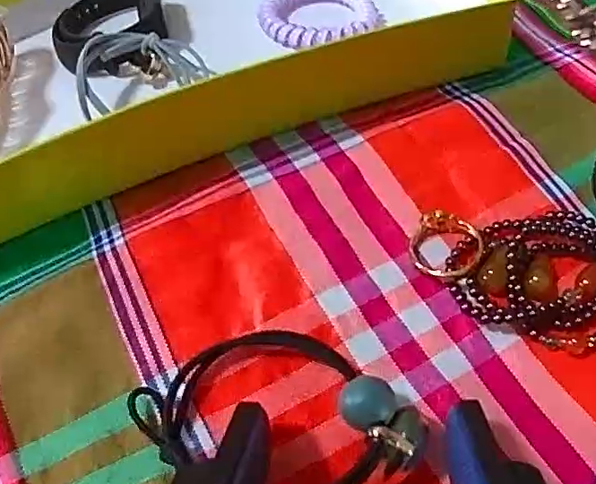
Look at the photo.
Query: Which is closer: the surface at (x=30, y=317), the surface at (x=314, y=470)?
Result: The surface at (x=314, y=470) is closer.
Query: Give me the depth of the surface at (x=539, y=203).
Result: Approximately 16.5 cm.
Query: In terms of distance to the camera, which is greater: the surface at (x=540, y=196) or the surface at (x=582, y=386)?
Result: The surface at (x=540, y=196) is the more distant one.
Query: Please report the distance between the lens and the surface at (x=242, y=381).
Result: Around 13.7 cm.
